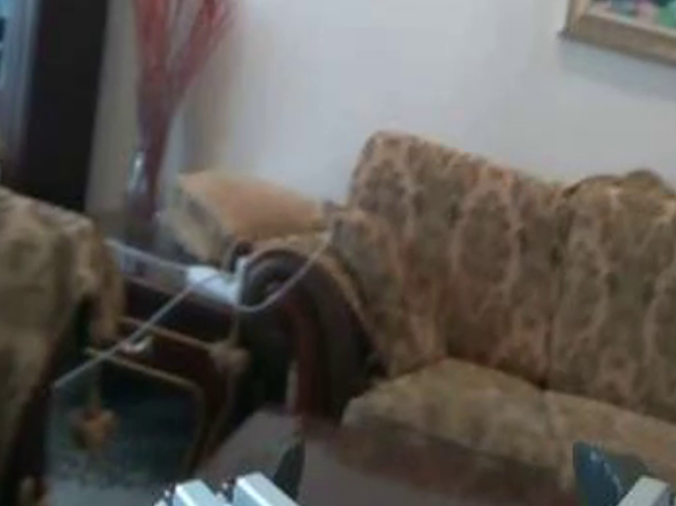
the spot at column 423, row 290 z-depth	2.06 m.
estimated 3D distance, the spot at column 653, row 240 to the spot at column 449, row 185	0.68 m.
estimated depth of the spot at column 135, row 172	2.48 m.
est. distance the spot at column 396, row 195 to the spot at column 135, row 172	1.02 m.
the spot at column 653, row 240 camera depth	1.96 m.
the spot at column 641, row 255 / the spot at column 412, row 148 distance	0.81 m.
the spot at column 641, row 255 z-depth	1.96 m.
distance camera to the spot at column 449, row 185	2.11 m.
